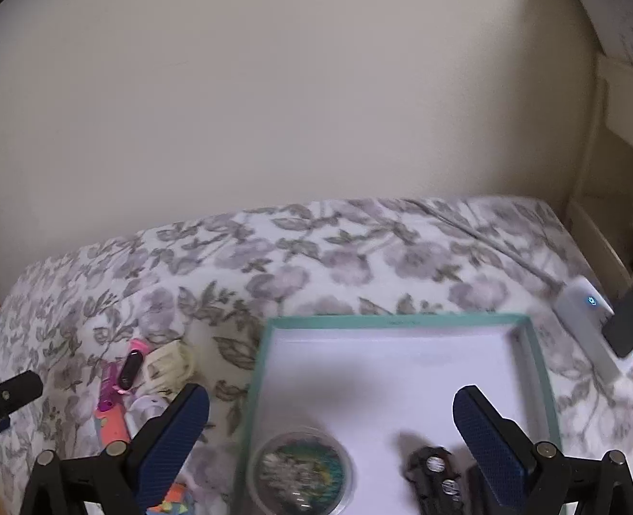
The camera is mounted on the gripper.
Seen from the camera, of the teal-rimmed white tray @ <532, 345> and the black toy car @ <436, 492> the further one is the teal-rimmed white tray.
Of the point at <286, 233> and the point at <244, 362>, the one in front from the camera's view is the point at <244, 362>.
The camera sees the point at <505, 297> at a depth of 25.5cm.
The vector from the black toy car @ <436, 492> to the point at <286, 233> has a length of 32.8cm.
